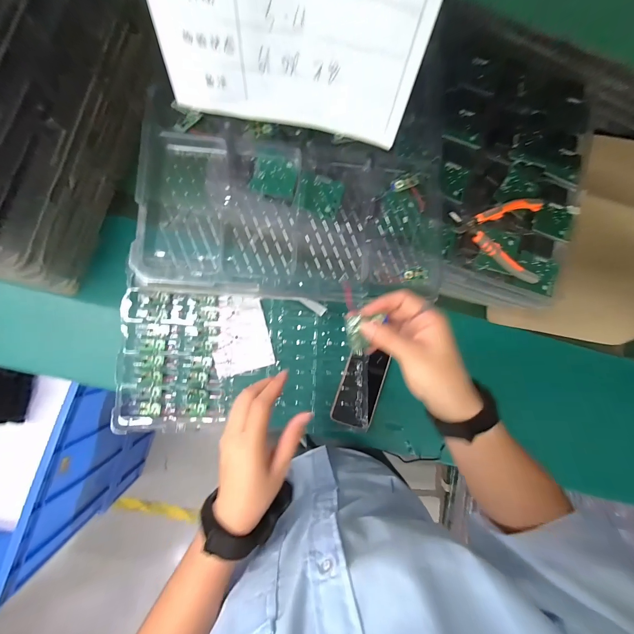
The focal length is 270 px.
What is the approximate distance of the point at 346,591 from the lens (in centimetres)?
19.6

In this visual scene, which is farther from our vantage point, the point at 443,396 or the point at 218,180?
the point at 218,180

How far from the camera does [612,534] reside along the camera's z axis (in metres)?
0.24

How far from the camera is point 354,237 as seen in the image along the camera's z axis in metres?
0.38

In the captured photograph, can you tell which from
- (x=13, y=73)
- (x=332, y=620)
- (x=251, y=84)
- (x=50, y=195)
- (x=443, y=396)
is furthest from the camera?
(x=50, y=195)

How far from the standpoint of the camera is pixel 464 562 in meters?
0.20

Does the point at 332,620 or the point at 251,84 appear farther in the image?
the point at 332,620

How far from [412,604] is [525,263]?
440 mm

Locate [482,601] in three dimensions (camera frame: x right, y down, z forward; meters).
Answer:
(0.109, 0.187, 0.180)

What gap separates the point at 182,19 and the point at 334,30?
0.06 meters

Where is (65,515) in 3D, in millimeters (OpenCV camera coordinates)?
(-647, 511, 705)

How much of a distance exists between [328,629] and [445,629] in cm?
7.4

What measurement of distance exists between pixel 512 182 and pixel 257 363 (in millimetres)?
509

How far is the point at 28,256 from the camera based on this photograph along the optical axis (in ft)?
1.21

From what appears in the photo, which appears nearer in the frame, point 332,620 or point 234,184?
point 332,620

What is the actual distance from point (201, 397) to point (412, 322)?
392mm

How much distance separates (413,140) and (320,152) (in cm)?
14.3

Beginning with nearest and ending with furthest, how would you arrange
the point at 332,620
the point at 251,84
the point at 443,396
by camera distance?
1. the point at 251,84
2. the point at 332,620
3. the point at 443,396

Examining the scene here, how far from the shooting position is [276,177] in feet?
1.23

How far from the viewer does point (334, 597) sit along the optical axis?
0.635ft

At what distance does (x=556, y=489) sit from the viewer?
28.0 cm

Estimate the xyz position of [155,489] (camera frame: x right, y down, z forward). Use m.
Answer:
(-0.660, 0.707, 1.121)

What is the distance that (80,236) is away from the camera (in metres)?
0.46
